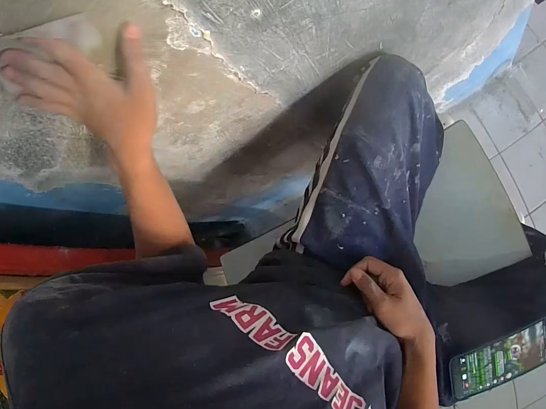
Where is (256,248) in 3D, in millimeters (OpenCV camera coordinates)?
(-36, 95, 674)

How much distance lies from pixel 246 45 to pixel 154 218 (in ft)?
0.739

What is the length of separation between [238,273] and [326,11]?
21.16 inches

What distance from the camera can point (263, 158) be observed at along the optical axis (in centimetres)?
66.2

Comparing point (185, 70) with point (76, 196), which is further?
point (76, 196)

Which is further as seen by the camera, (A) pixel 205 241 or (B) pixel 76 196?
(A) pixel 205 241

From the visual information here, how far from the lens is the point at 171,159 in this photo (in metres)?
0.492

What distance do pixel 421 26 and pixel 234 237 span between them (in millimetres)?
769

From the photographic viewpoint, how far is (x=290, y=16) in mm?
303

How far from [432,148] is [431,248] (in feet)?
0.559

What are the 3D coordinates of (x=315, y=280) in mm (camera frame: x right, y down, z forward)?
(58, 101, 408)

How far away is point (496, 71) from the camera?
27.91 inches

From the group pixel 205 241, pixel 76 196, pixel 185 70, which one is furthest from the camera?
pixel 205 241

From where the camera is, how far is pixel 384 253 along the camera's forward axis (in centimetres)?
42.6

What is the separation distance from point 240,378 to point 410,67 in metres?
0.440

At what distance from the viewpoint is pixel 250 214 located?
41.53 inches

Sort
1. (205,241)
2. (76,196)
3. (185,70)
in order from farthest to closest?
1. (205,241)
2. (76,196)
3. (185,70)

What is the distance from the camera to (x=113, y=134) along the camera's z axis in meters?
0.268

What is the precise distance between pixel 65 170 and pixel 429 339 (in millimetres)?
551

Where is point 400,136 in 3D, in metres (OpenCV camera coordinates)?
(0.174, -0.087, 0.393)

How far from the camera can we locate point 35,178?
1.207 ft

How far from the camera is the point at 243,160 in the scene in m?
0.629
